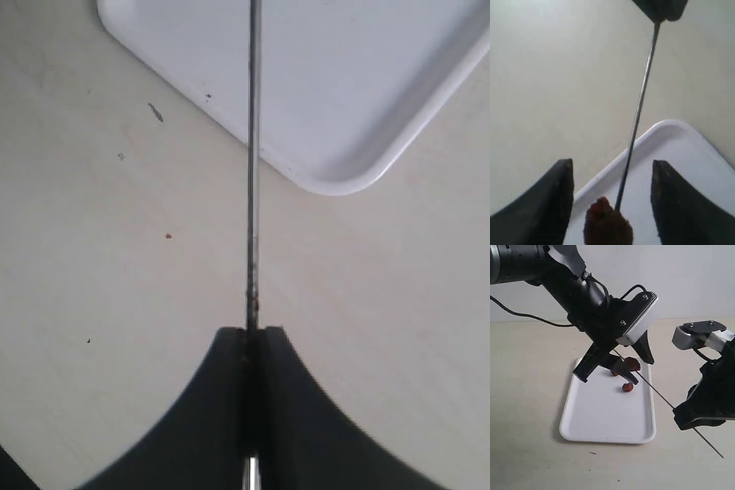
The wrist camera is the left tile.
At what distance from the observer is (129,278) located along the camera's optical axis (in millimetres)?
283

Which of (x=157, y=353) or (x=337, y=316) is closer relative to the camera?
(x=337, y=316)

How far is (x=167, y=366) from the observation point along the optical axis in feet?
0.903

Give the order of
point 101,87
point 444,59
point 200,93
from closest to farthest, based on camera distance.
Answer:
1. point 444,59
2. point 200,93
3. point 101,87

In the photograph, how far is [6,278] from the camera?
1.017 ft

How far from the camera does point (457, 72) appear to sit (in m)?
0.222

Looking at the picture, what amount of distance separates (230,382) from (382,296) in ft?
0.536

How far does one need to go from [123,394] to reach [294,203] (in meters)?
0.142

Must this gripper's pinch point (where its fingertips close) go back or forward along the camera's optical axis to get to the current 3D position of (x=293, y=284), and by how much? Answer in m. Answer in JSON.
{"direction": "forward", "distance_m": 0.132}

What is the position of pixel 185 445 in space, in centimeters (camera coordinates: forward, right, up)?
(7.2, -0.8, -2.8)

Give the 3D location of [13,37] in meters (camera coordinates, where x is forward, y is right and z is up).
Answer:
(0.311, -0.143, 0.129)

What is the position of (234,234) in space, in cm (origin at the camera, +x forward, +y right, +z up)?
(26.3, -0.5, 0.5)

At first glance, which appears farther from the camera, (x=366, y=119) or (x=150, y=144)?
(x=150, y=144)

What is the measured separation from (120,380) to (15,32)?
22.1 cm

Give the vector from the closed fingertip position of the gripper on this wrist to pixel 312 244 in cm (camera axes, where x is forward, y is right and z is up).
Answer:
(12.9, 3.1, 2.9)

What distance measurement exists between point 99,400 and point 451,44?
25.8 centimetres

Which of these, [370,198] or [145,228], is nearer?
[370,198]

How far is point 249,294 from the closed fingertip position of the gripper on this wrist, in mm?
139

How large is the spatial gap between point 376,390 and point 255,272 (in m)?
0.081

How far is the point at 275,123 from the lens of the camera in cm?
25.5

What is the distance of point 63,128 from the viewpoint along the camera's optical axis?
298 mm

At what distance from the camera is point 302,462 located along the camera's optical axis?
0.067 m

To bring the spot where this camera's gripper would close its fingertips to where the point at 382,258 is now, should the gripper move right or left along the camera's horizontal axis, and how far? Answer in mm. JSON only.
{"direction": "right", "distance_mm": 63}

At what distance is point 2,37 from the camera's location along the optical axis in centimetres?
31.3

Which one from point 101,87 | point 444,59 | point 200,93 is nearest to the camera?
point 444,59

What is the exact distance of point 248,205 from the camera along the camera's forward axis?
0.857ft

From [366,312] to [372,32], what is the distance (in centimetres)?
13.5
